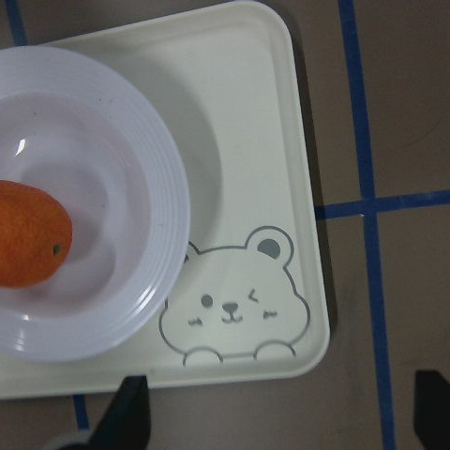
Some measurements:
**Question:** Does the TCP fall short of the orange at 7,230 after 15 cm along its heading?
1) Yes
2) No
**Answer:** 2) No

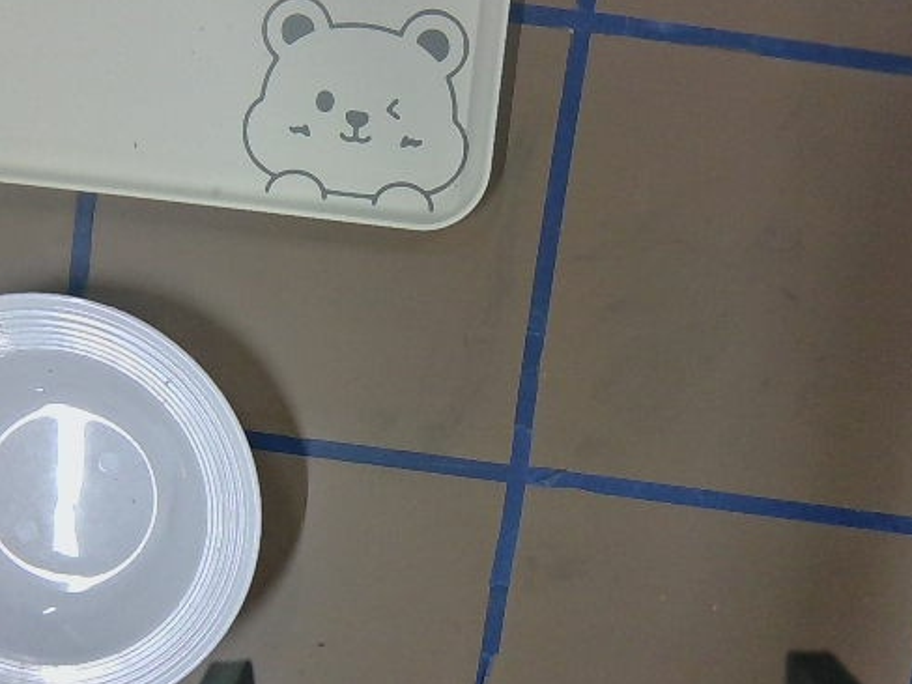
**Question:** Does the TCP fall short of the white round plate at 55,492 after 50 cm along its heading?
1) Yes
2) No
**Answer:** 2) No

